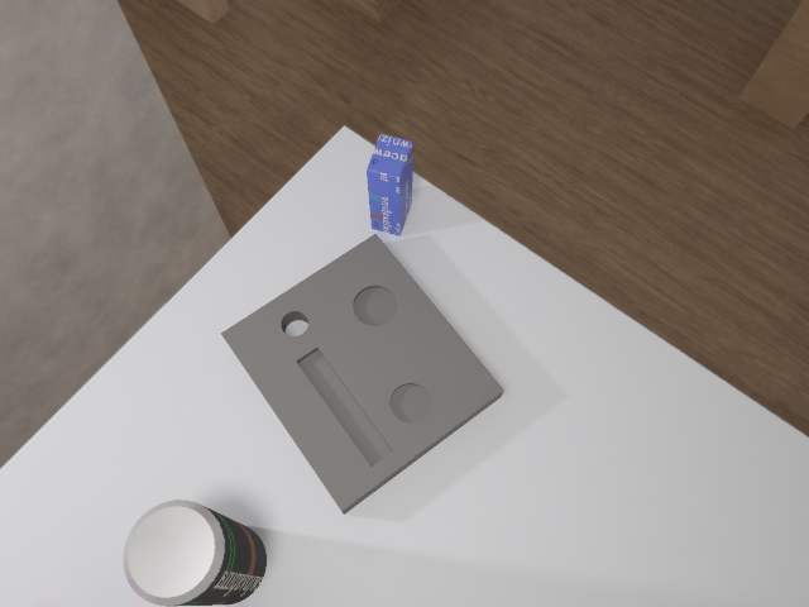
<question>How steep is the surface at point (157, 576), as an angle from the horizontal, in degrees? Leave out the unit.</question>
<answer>0</answer>
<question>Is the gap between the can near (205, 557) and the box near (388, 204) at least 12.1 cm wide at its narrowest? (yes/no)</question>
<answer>yes</answer>
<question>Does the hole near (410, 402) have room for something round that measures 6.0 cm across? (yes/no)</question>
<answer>no</answer>
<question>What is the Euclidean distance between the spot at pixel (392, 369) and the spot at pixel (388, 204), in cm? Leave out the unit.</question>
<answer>12.8</answer>
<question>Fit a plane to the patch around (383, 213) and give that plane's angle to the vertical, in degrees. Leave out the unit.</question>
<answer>0</answer>
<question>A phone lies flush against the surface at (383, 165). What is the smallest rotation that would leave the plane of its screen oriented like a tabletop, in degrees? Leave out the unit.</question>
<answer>0</answer>
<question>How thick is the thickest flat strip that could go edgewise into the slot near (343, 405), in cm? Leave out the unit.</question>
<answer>1.9</answer>
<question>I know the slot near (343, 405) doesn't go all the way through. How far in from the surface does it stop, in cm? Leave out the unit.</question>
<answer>0.6</answer>
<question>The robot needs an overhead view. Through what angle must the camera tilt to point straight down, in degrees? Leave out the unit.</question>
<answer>23</answer>
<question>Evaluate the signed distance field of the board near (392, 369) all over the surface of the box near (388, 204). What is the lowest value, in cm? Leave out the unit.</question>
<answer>1.2</answer>
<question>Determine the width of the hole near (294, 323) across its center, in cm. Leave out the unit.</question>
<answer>2.1</answer>
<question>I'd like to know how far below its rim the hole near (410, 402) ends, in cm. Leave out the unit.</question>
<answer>0.4</answer>
